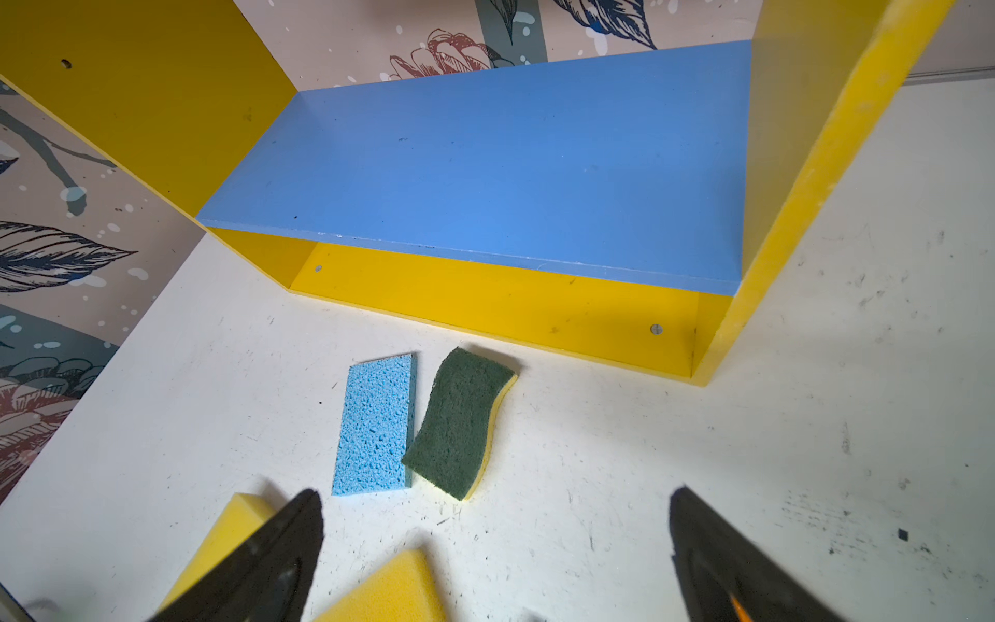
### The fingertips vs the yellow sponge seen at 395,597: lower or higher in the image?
Higher

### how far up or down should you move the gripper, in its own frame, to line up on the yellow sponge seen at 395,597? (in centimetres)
Down 20.4 centimetres

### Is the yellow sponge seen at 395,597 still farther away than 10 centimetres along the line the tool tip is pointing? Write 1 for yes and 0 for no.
0

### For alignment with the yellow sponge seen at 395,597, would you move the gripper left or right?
Left

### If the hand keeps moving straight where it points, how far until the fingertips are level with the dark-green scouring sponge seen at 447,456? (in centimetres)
15.1 centimetres

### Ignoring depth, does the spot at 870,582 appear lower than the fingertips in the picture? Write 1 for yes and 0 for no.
1

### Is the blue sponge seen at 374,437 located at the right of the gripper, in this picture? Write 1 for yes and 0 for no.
0

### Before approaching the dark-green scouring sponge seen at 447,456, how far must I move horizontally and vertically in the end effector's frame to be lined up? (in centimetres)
Left 4.3 centimetres, down 15.1 centimetres

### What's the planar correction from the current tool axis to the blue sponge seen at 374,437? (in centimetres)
Left 11.7 centimetres, down 16.5 centimetres

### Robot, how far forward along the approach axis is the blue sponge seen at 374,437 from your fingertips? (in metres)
0.184 metres

